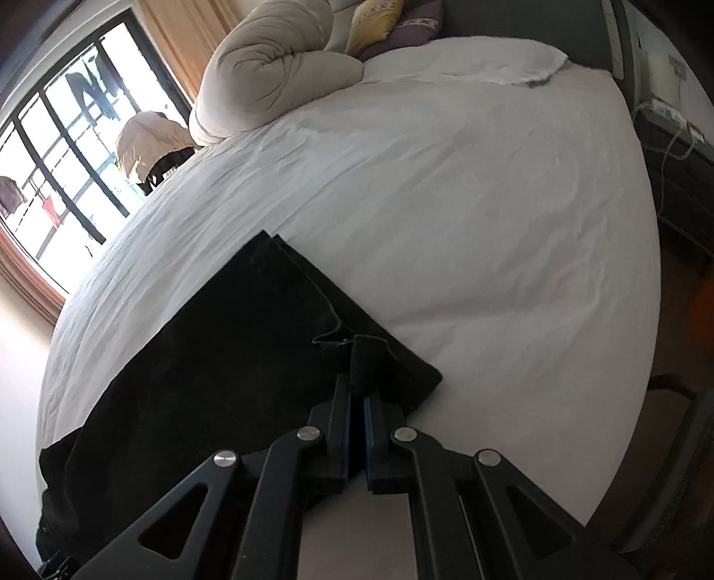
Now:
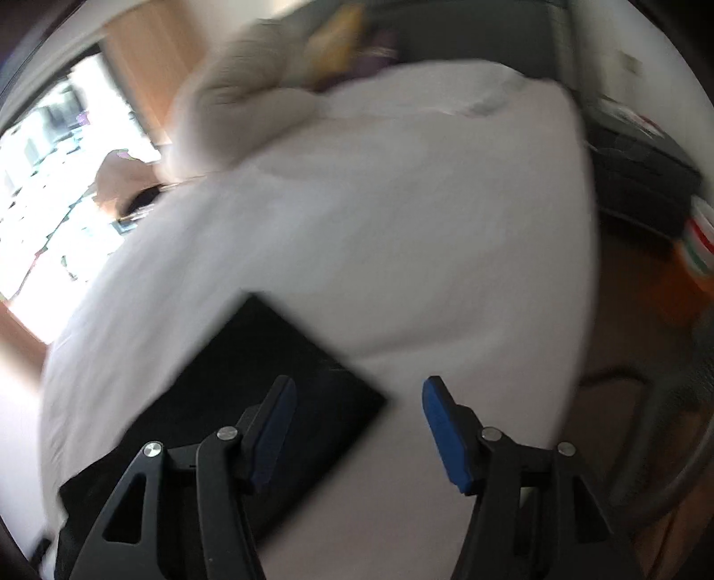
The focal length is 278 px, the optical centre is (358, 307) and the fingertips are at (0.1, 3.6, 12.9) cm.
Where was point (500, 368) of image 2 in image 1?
[587, 355]
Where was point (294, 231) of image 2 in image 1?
[331, 180]
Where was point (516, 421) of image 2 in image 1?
[602, 416]
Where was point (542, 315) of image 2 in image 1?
[627, 300]
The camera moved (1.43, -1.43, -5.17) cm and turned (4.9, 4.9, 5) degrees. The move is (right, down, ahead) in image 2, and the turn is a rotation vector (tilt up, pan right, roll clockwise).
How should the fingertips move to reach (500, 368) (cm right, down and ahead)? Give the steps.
Match in image 1: (587, 355)
Lens distortion: too large to triangulate
Estimated depth: about 17.1 cm
Right of the camera: about 9.9 cm
Down from the camera: about 4.2 cm
Offset = (right, down, depth) - fingertips = (9.9, 4.2, 17.1) - (0.1, 3.6, 12.9) = (9.8, 0.6, 4.2) cm
If I closed now, would that point be between the fingertips? no
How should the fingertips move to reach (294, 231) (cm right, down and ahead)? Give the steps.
Match in image 1: (331, 180)
Lens distortion: too large to triangulate
Estimated depth: about 34.5 cm
Right of the camera: about -8.2 cm
Down from the camera: about -9.9 cm
Offset = (right, down, depth) - fingertips = (-8.2, -9.9, 34.5) - (0.1, 3.6, 12.9) = (-8.3, -13.5, 21.6) cm
If I closed now, would that point be between the fingertips? no
